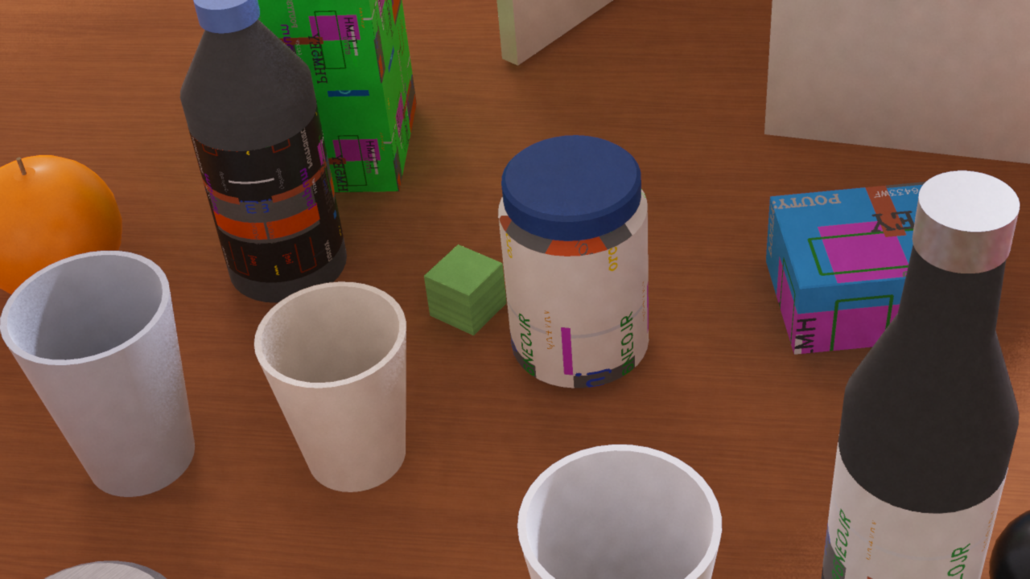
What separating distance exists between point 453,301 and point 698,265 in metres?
0.139

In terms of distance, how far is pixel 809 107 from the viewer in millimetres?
831

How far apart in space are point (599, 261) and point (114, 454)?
9.46 inches

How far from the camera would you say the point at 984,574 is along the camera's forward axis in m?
0.607

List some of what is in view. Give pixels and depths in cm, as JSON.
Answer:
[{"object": "bottle", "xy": [261, 155], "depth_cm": 70.4}]

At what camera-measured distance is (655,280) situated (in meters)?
0.762

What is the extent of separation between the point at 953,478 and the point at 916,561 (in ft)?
0.153

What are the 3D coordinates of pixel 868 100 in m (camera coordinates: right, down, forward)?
(0.206, -0.110, 0.816)

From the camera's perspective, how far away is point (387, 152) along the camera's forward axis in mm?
816

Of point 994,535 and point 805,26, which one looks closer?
point 994,535

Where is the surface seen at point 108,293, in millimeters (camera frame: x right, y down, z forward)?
(-192, 2, 663)

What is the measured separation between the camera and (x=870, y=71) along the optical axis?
31.61 inches

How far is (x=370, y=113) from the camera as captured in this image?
0.798 meters

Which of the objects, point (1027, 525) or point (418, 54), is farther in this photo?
point (418, 54)

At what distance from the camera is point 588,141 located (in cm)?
67.0

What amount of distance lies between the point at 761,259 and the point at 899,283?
0.100m

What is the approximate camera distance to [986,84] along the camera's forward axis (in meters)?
0.787

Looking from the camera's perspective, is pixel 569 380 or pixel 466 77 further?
pixel 466 77
